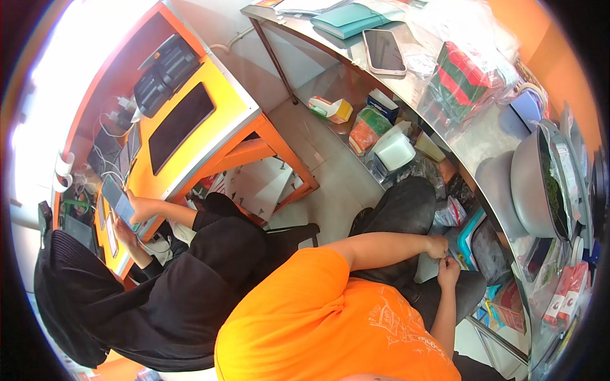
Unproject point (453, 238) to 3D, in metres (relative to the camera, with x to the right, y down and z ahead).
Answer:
(0.757, 0.232, 0.786)

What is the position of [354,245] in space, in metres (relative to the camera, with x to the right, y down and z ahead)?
(0.101, 0.115, 0.413)

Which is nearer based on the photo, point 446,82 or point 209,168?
point 446,82

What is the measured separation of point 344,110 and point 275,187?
1.858 feet

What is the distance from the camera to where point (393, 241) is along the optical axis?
0.448 meters

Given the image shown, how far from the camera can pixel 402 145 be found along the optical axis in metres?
0.862

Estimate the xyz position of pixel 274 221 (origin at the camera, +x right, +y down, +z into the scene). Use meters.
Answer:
(-0.219, 0.180, 1.240)

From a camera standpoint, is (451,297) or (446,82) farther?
(451,297)

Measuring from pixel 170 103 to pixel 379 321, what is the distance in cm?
75.6

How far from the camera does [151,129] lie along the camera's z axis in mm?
454

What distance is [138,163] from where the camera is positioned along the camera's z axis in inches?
17.21

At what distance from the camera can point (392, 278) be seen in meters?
0.453

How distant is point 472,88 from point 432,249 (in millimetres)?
435

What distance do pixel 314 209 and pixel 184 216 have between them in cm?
88.9

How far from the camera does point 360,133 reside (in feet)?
3.142

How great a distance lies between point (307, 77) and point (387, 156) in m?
0.841

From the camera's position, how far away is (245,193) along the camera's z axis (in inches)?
36.99

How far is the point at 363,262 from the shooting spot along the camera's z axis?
418 millimetres

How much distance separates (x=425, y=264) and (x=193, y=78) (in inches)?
57.12

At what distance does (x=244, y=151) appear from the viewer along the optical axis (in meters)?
0.463
